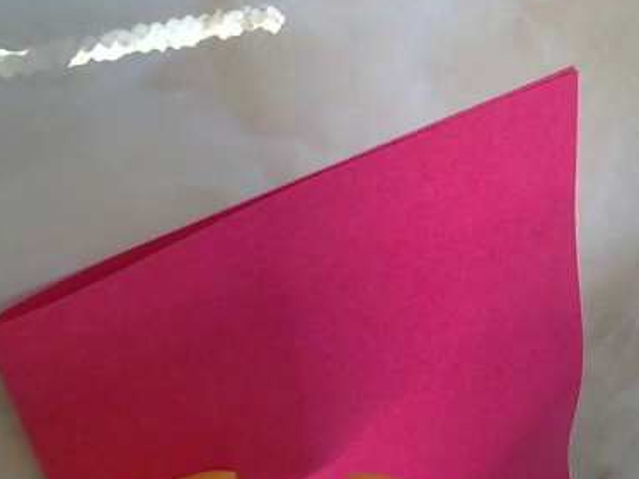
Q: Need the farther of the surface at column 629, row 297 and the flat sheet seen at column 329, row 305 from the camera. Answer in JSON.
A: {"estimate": "surface at column 629, row 297"}
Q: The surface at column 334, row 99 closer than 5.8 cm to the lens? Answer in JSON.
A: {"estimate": false}
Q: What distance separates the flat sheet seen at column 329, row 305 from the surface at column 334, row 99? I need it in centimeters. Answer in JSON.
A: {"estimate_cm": 2.7}
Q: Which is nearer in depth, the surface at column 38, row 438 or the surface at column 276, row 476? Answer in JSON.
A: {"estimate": "surface at column 38, row 438"}
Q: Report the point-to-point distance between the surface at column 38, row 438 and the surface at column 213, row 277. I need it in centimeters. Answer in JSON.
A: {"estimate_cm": 2.6}
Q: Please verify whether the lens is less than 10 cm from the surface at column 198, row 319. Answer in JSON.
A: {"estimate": true}
